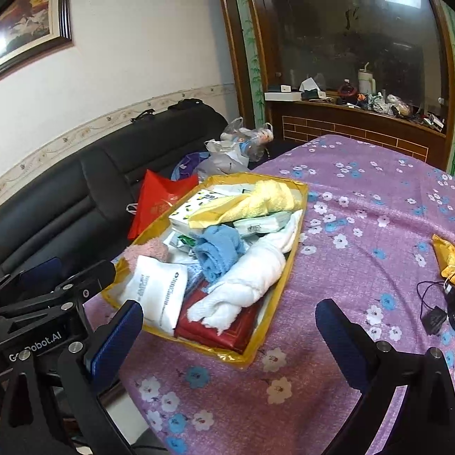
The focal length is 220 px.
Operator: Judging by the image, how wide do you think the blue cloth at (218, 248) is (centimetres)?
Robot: 3.9 cm
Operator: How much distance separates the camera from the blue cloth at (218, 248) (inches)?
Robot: 7.4 in
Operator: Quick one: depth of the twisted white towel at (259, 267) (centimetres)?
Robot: 18.0 cm
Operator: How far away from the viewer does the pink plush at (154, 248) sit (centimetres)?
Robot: 25.5 cm
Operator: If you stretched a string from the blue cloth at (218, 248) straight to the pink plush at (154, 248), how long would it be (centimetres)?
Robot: 10.6 cm
